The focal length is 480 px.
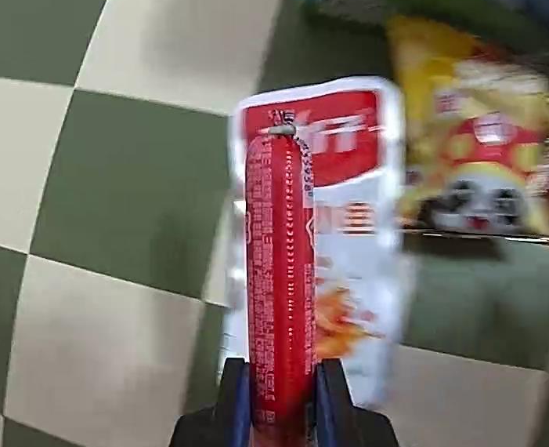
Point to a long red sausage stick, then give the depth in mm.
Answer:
[281,309], 109 mm

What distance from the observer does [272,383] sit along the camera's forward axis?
10.7 centimetres

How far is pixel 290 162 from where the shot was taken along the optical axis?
11.2 cm

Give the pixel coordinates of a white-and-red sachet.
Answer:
(353, 245)

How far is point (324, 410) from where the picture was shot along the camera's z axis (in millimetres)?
94

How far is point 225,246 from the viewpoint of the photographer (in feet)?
0.799

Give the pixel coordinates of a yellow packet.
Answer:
(476, 150)

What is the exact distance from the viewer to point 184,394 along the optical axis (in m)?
0.235

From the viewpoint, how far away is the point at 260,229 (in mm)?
112
